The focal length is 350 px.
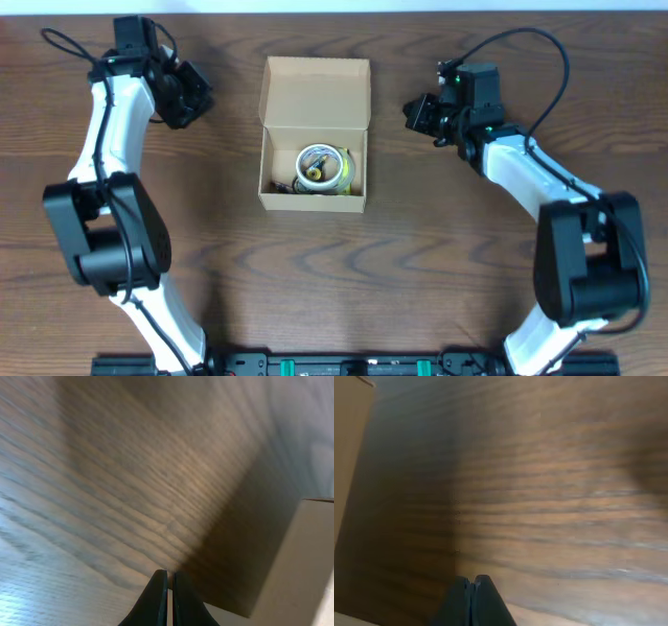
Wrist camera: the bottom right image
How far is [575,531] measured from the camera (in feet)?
0.568

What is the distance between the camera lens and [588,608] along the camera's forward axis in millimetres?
168

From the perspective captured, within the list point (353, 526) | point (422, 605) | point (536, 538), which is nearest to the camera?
point (536, 538)

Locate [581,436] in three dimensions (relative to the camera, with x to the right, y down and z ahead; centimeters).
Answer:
(4.0, -3.2, 17.5)

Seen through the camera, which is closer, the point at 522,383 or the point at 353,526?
the point at 522,383

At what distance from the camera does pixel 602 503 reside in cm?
16.7

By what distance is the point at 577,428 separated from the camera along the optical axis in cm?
17.6

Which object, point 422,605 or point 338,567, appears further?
point 338,567

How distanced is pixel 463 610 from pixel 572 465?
117 mm

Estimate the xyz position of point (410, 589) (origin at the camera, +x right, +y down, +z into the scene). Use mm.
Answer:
(-60, 58, 229)

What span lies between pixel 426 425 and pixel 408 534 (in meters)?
0.076

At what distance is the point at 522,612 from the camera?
0.185m

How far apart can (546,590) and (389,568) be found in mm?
119

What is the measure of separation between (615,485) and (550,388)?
63 millimetres

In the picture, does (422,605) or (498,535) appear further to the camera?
(422,605)

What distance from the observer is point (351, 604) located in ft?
0.855

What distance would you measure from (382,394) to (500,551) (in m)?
0.161

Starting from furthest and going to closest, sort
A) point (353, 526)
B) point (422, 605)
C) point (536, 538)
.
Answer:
1. point (353, 526)
2. point (422, 605)
3. point (536, 538)

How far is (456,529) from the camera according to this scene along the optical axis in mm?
212

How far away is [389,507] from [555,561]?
13.1cm

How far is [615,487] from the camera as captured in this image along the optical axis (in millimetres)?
164

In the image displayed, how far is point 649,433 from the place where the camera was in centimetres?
15.8

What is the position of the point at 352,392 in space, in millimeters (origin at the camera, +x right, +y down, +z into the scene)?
(-66, -48, 146)
